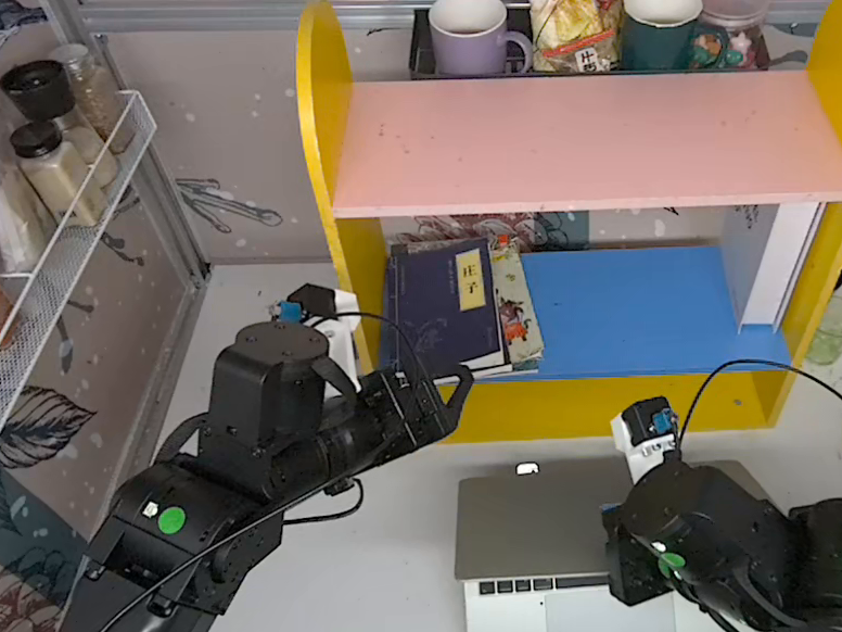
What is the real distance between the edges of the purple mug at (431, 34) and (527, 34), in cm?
10.1
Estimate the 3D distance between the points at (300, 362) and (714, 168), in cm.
44.9
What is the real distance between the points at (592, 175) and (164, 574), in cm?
48.9
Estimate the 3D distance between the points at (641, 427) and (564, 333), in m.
0.36
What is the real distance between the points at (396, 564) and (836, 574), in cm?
59.6
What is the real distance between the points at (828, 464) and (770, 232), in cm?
34.9
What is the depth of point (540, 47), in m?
0.87
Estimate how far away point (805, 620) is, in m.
0.46
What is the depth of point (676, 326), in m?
0.95
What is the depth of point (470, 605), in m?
0.83
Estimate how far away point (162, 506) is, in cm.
44.5
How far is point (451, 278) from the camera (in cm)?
96.7
